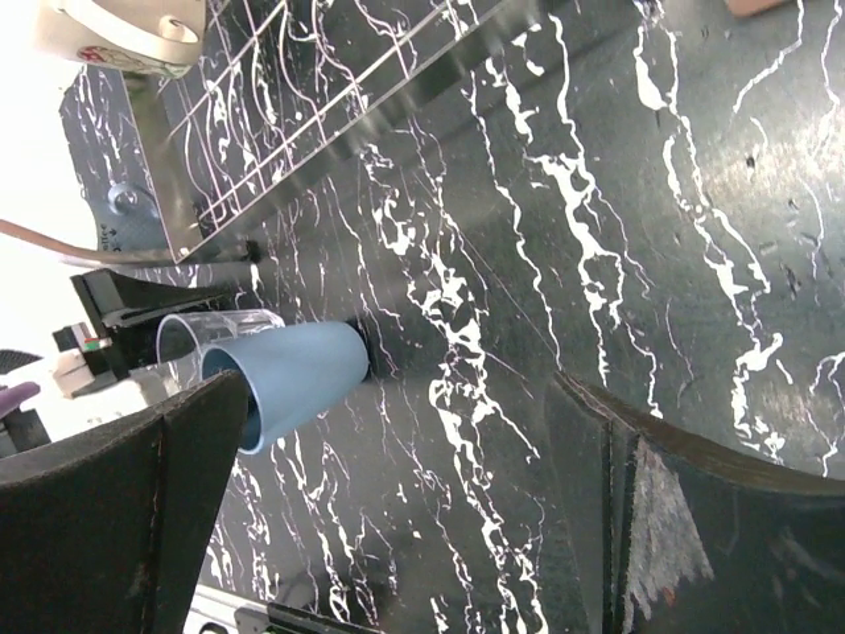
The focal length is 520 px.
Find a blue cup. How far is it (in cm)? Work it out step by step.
Location: (300, 369)
Edge pixels: (267, 330), (313, 418)
Span in pixels = √((313 - 267)² + (418 - 330)²) = 99 px
Real span ≈ 7.0 cm
Depth = focal length × real span / span in pixels = 520 × 7.0 / 99 = 36.8 cm
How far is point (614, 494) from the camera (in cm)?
10.0
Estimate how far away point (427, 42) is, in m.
0.328
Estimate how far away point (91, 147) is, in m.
0.696
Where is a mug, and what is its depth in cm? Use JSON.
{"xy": [130, 36], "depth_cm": 32.8}
